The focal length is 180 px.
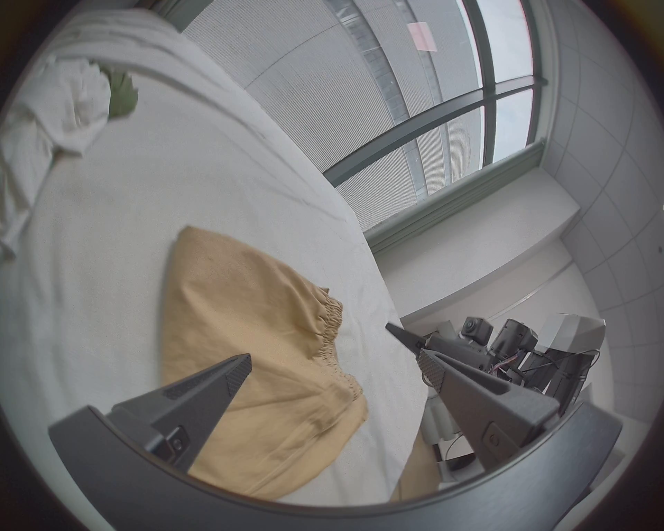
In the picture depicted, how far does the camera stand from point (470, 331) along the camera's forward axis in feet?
0.62

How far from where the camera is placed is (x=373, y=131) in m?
1.09

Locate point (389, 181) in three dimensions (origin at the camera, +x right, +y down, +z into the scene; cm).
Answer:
(49.1, -70.3, 136.9)

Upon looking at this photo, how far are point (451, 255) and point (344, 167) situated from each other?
1.40 meters

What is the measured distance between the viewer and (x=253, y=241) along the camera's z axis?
258mm

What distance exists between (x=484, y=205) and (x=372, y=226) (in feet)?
4.41

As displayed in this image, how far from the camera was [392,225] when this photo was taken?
1671 millimetres

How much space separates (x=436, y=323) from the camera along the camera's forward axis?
6.786 feet

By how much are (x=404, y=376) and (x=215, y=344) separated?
64.5 cm

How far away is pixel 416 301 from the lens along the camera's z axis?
176.7 centimetres

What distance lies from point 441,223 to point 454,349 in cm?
206.7

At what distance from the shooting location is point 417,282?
1.80 m

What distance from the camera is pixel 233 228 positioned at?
9.12 inches

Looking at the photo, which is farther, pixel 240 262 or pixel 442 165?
pixel 442 165

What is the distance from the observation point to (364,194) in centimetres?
142.9

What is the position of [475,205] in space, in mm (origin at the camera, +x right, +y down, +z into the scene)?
(1629, -681, 1619)

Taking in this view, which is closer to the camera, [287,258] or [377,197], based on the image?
[287,258]

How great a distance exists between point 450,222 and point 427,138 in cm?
100.6

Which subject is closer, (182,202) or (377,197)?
(182,202)

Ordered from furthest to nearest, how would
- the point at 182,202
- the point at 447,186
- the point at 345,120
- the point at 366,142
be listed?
the point at 447,186, the point at 366,142, the point at 345,120, the point at 182,202

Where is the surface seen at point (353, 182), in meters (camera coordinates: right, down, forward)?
(0.178, -0.651, 1.312)

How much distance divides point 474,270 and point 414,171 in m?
1.15

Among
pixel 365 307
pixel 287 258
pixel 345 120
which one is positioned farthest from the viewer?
pixel 345 120
